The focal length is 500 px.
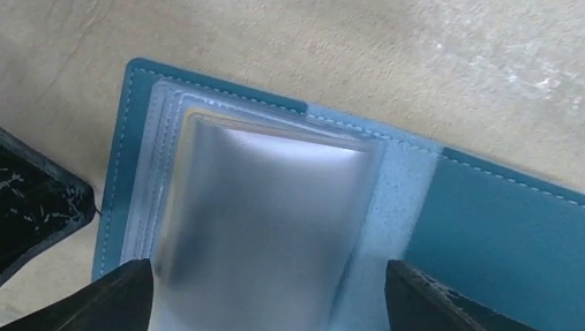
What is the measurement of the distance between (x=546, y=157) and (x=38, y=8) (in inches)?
6.44

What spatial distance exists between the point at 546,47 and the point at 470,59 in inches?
0.80

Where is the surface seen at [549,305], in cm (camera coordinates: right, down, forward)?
(8.0, 4.4, 15.6)

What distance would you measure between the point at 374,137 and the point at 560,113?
53 millimetres

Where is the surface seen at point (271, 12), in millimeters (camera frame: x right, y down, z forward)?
(-6, -45, 150)

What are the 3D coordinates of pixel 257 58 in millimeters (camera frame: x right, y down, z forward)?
(-11, -32, 154)

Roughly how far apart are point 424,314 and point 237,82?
8.7 cm

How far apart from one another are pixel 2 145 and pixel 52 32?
55mm

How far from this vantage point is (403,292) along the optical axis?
0.131m

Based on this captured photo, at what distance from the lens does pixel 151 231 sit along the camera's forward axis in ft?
0.548

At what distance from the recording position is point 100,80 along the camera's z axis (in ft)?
0.531

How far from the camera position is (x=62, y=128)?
16.7 cm

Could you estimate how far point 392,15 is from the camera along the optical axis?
0.147m

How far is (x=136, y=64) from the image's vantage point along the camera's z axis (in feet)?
0.521

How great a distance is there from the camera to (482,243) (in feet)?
0.509

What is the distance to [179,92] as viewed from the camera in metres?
0.158

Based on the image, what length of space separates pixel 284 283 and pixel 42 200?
7.5 centimetres

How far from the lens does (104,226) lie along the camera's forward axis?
172 mm
